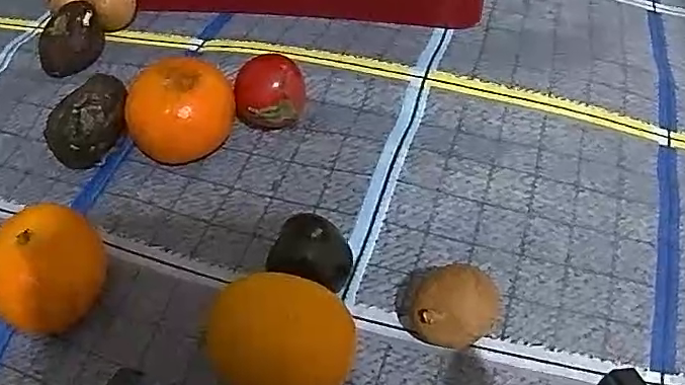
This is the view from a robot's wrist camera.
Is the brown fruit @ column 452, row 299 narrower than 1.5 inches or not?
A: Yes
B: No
A
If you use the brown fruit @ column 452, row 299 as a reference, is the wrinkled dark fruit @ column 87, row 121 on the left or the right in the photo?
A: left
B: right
A
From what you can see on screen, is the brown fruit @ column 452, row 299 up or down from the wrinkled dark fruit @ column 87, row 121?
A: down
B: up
A
